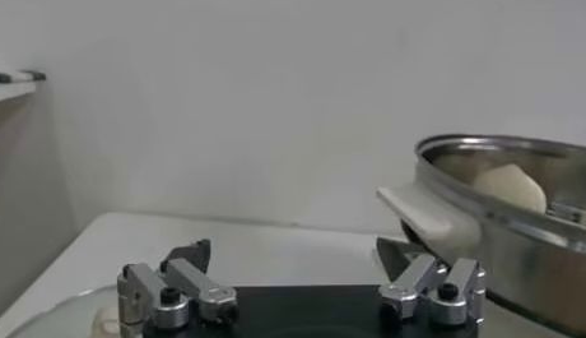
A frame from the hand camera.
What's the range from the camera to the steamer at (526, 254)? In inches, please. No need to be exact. 11 inches
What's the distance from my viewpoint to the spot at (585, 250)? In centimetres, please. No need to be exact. 26 centimetres
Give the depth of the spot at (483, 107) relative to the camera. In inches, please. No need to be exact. 26 inches
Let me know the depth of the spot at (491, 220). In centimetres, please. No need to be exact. 29 centimetres
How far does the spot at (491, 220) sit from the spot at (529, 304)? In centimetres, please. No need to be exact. 6 centimetres
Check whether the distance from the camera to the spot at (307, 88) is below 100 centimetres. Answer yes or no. yes
